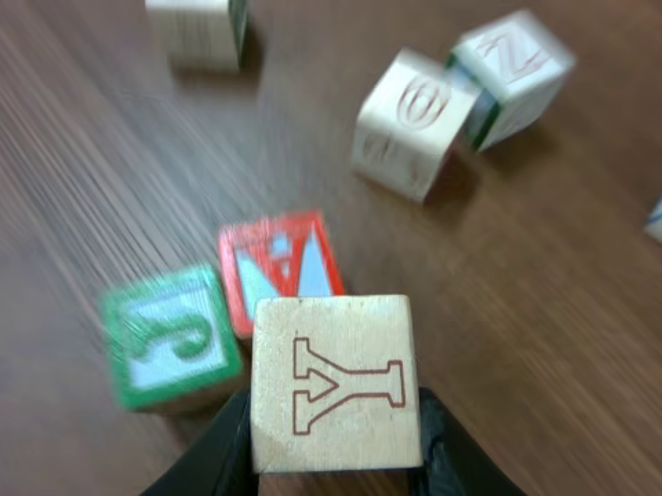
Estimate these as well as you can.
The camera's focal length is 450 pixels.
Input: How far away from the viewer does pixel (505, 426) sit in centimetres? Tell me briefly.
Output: Maybe 13.4 cm.
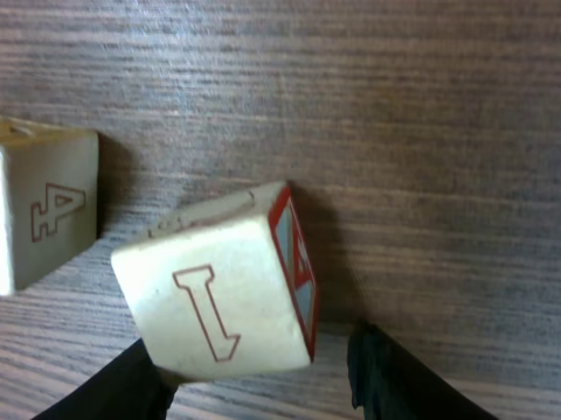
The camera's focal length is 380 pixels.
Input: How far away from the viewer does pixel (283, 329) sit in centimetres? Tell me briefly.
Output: Maybe 6.5 cm.
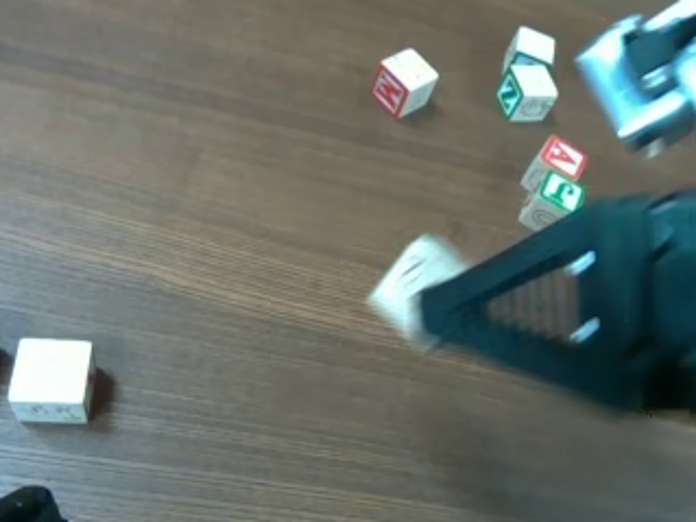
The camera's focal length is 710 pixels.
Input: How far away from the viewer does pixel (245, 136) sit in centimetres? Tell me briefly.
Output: Maybe 45.5 cm.
